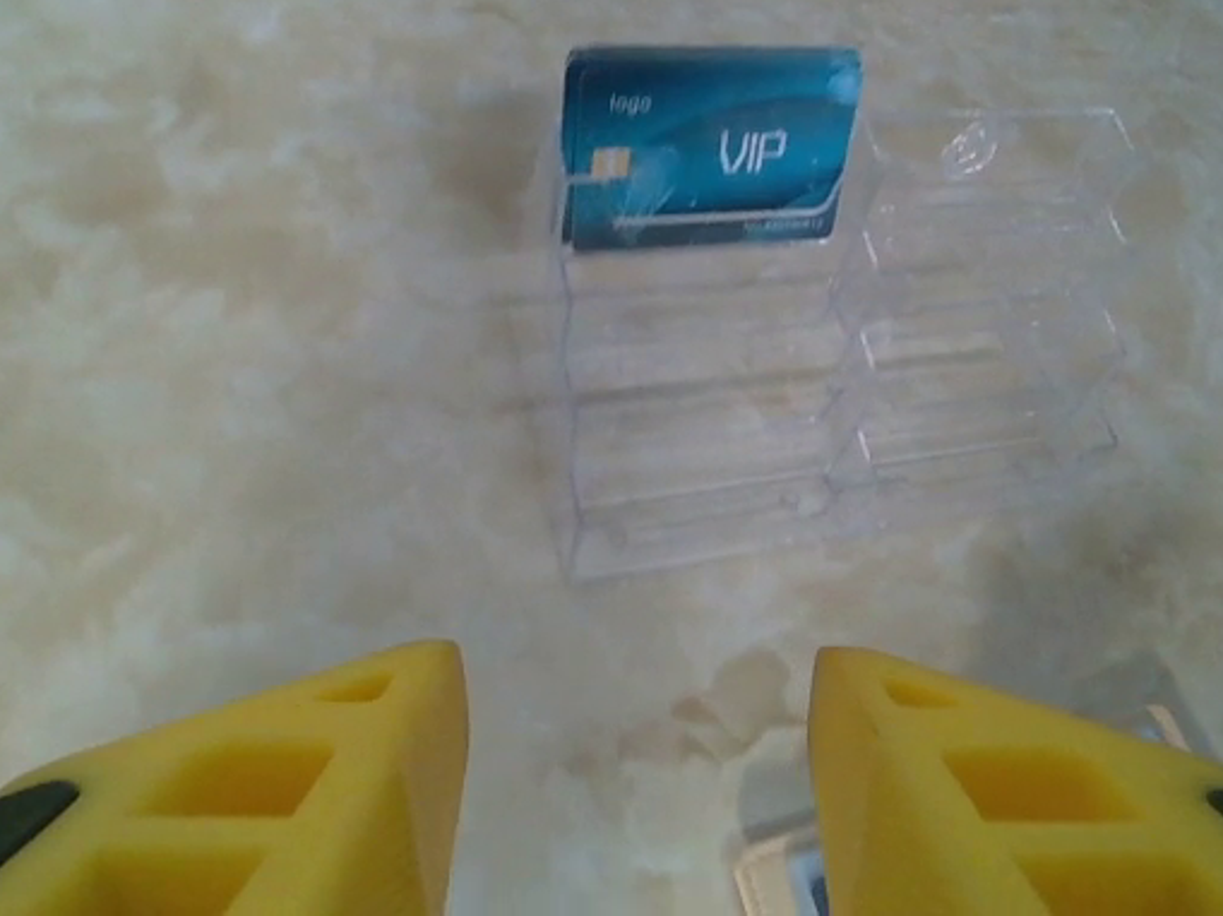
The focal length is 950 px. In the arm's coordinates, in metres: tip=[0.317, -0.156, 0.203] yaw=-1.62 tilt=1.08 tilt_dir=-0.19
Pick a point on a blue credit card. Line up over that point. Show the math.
Blue credit card: at (690, 145)
Going straight down, the gripper lands at: (449, 877)
Error right in the image ≈ 0.037 m
Error up in the image ≈ 0.176 m
Image right, in the arm's axes = (cos(yaw), sin(yaw)) = (cos(-1.62), sin(-1.62)) = (-0.049, -0.999)
Image up, in the arm's axes = (-sin(yaw), cos(yaw)) = (0.999, -0.049)
Move = error right × image right + error up × image up = 0.037 × (-0.049, -0.999) + 0.176 × (0.999, -0.049) = (0.174, -0.046) m
New position = tip + move = (0.317, -0.156) + (0.174, -0.046) = (0.491, -0.202) m
Distance to move = √(0.174² + (-0.046)²) = 0.180 m
Already lined up (within 0.02 m)? 0.180 ≥ 0.02, so no
